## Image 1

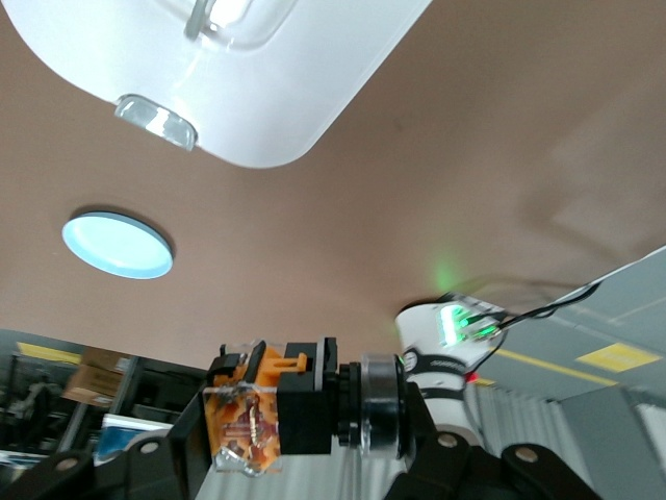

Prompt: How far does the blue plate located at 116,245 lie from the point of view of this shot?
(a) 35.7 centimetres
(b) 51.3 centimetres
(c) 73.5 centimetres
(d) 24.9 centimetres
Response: c

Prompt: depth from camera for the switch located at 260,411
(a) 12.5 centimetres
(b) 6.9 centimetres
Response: a

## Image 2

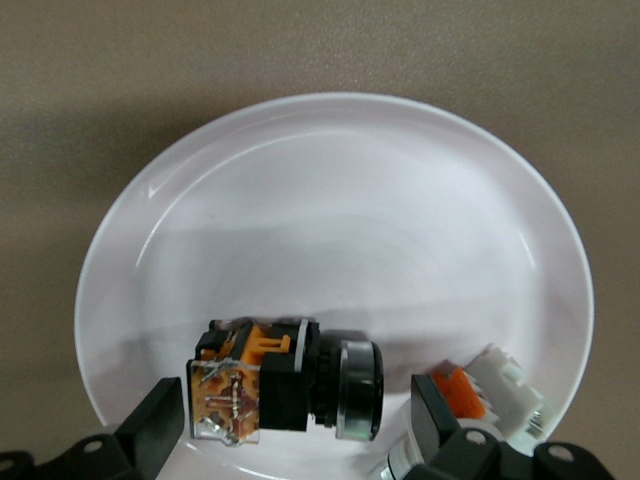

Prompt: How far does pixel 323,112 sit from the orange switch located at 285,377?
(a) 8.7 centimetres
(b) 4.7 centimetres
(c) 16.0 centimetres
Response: a

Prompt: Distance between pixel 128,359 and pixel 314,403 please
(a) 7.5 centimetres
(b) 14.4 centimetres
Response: a

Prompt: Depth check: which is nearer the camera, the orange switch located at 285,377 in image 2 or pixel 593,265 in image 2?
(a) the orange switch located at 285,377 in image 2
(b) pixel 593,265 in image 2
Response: a

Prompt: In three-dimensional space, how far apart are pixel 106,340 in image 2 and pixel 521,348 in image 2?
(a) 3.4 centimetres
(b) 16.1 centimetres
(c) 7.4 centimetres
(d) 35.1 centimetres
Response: b

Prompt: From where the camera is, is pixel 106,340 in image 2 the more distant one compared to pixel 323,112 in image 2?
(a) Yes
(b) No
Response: a

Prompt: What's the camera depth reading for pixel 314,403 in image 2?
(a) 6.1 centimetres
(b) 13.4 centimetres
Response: b

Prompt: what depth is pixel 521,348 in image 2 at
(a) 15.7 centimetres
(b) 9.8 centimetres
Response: a

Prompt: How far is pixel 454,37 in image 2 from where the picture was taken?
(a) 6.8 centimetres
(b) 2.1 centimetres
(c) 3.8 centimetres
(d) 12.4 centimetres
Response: d

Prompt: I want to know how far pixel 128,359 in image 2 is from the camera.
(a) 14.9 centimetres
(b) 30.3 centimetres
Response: a

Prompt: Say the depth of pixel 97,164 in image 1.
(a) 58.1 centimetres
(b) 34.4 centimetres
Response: a

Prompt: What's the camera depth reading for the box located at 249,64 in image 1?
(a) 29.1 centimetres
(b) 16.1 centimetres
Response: a

